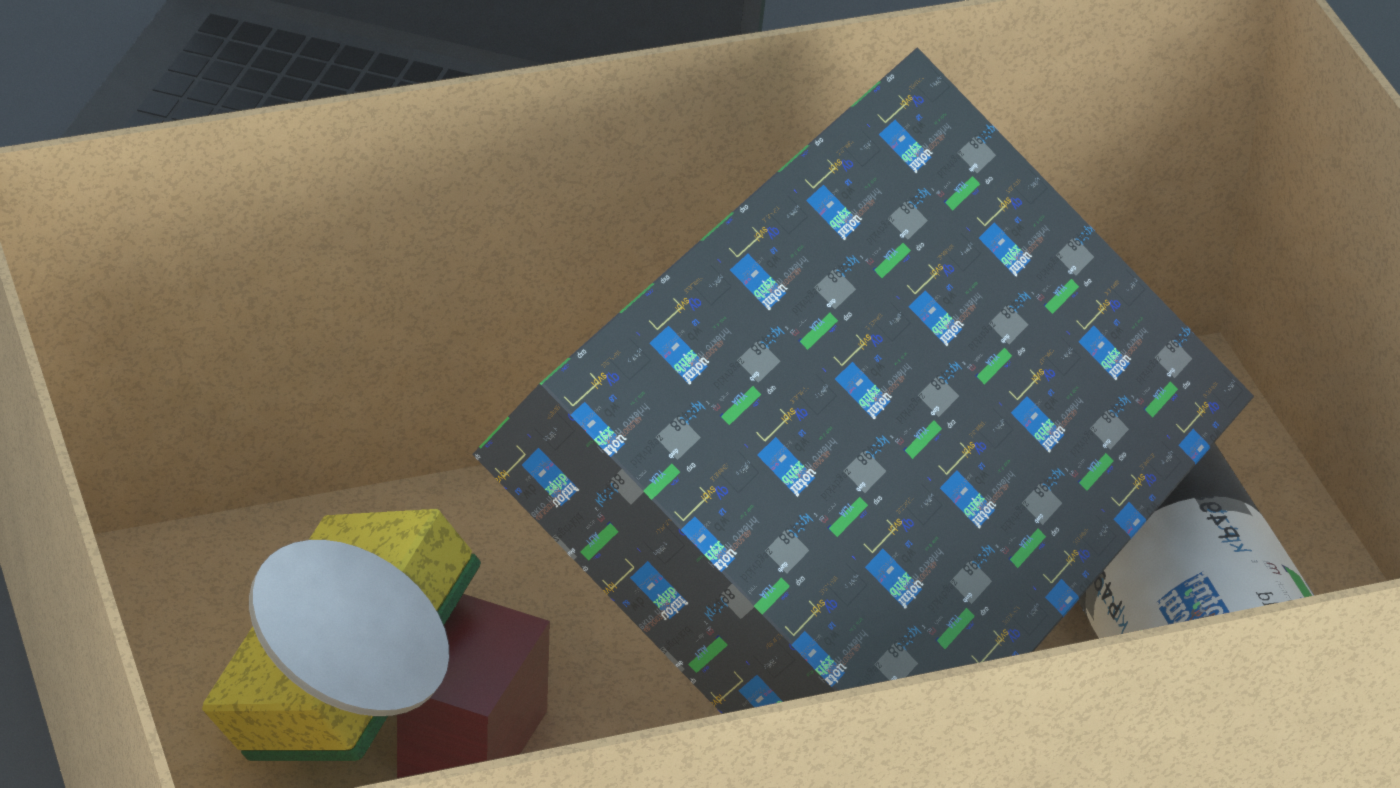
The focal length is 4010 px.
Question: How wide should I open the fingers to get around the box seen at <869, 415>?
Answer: About 0.7 feet.

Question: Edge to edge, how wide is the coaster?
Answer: About 0.3 feet.

